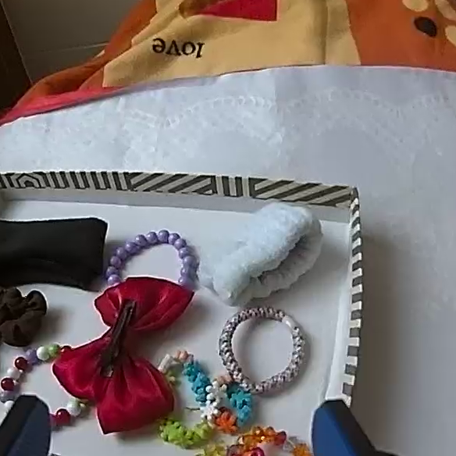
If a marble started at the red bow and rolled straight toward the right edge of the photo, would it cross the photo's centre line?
Yes.
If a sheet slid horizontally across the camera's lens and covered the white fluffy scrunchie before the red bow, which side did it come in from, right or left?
Right.
